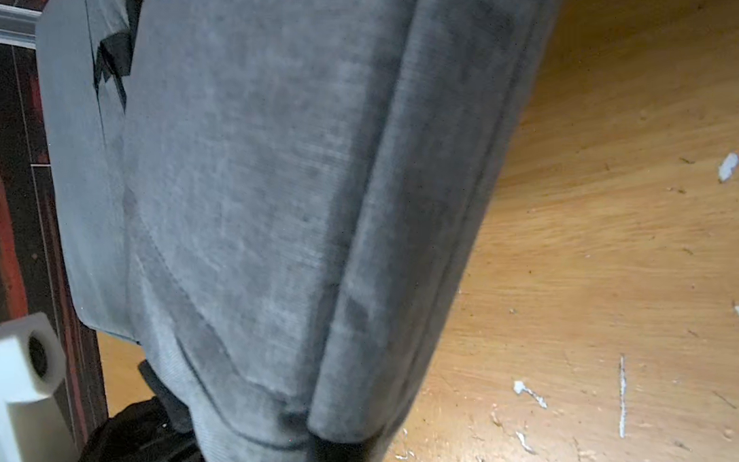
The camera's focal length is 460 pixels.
In this photo, of the point at [268, 409] and the point at [78, 45], the one closer to the camera is the point at [268, 409].
In this photo, of the point at [323, 199] and the point at [650, 307], the one closer to the camera is the point at [323, 199].
In this photo, of the point at [215, 166] and the point at [616, 265], the one closer to the camera is the point at [215, 166].
The distance from the camera to the point at [13, 358] is 16cm.
The Euclidean distance from the point at [650, 307] to the point at [323, 199] measures 17cm.
